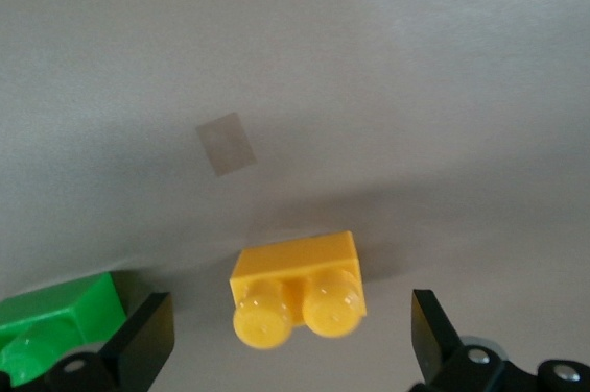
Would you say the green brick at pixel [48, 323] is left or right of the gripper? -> Left.
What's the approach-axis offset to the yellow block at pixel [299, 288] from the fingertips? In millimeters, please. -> 32 millimeters.
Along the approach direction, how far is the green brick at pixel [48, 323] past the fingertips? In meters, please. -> 0.026 meters.
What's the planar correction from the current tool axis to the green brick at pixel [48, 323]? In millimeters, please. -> Left 120 millimeters, down 25 millimeters.
